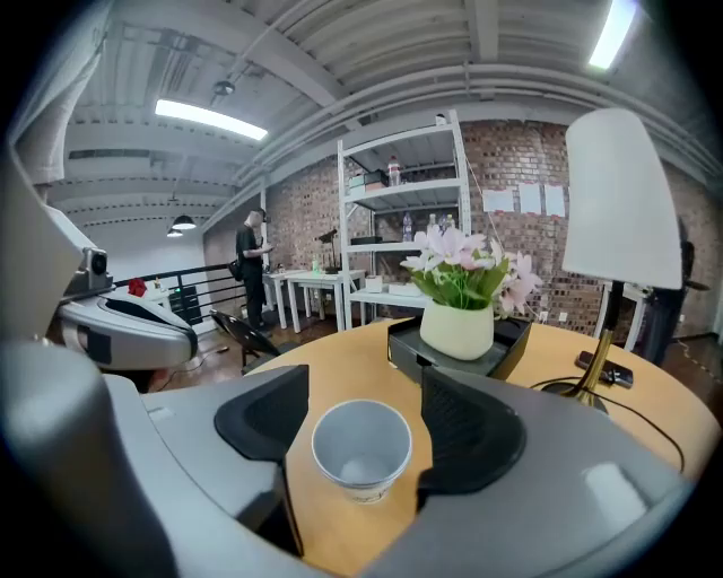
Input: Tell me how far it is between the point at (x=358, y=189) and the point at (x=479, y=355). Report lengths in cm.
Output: 140.6 centimetres or so.
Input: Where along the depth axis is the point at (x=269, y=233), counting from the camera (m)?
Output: About 2.905 metres.
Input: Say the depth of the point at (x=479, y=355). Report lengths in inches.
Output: That's 8.7 inches.
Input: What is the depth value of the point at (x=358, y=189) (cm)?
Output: Looks like 128.3 centimetres.
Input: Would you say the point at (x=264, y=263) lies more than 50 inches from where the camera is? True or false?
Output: true
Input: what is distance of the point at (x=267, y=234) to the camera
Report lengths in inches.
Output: Roughly 115.5 inches.
